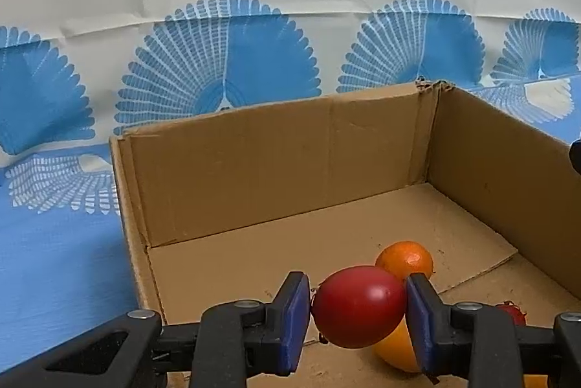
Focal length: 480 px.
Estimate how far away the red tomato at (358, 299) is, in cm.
15.2
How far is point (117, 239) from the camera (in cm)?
39.7
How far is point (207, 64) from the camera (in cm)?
56.1
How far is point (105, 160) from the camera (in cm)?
51.7
